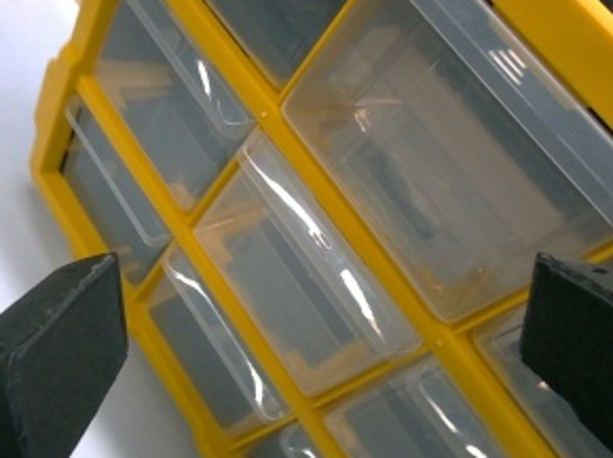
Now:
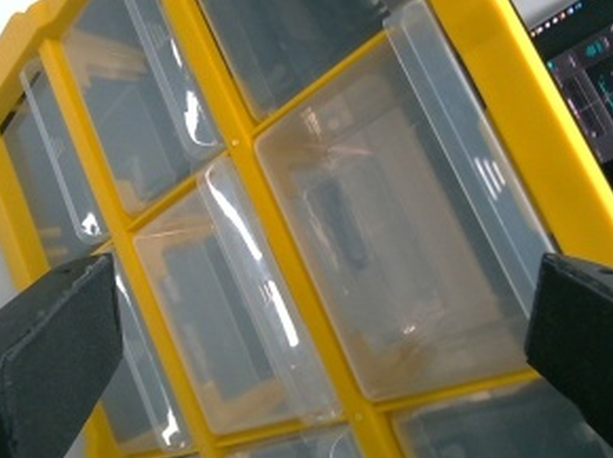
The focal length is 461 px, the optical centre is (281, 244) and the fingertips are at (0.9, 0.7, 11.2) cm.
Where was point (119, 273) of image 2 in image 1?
[187, 266]
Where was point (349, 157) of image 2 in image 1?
[380, 109]
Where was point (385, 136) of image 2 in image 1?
[409, 80]
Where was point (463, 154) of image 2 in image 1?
[476, 50]
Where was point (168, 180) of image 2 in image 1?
[211, 172]
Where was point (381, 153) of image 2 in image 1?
[410, 100]
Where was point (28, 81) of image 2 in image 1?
[74, 118]
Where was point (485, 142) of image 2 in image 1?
[497, 34]
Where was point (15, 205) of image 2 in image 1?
[87, 233]
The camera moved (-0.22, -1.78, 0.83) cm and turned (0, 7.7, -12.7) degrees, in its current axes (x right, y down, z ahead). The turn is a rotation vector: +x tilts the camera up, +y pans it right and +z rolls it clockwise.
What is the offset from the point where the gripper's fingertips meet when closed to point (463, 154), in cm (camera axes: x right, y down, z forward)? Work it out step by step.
Match in image 1: (476, 50)
Lens distortion: small
Corrected for the turn = (476, 50) rotated by (0, -7.7, 12.7) degrees = (442, 98)
Disparity in y = 98 - 154 = -56 px
Pixels from centre = 98 - 244 = -146 px
Depth = (focal length * move down - pixels from centre * move ahead) / disparity = (461 * (-1.78) - (-146) * 0.83) / (-56) = (-820.58 - (-121.18)) / (-56) = -699.4 / (-56) = 12.5 cm
Right of the camera = (x - centre x) * depth / focal length = (463 - 281) * 12.5 / 461 = 4.9 cm
Down from the camera = (y - centre y) * depth / focal length = (154 - 244) * 12.5 / 461 = -2.4 cm
From the fingertips = (right, down, depth) - fingertips = (4.9, -2.4, 12.5) - (0.9, 0.7, 11.2) = (4.0, -3.1, 1.3) cm
Is that point where the fingertips would close? no
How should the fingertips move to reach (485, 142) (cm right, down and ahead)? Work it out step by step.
Match in image 1: (497, 34)
Lens distortion: small
Corrected for the turn = (497, 34) rotated by (0, -7.7, 12.7) degrees = (464, 89)
Disparity in y = 89 - 142 = -53 px
Pixels from centre = 89 - 244 = -155 px
Depth = (focal length * move down - pixels from centre * move ahead) / disparity = (461 * (-1.78) - (-155) * 0.83) / (-53) = (-820.58 - (-128.65)) / (-53) = -691.93 / (-53) = 13.1 cm
Right of the camera = (x - centre x) * depth / focal length = (485 - 281) * 13.1 / 461 = 5.8 cm
Down from the camera = (y - centre y) * depth / focal length = (142 - 244) * 13.1 / 461 = -2.9 cm
From the fingertips = (right, down, depth) - fingertips = (5.8, -2.9, 13.1) - (0.9, 0.7, 11.2) = (4.9, -3.6, 1.9) cm
Is that point where the fingertips would close? no
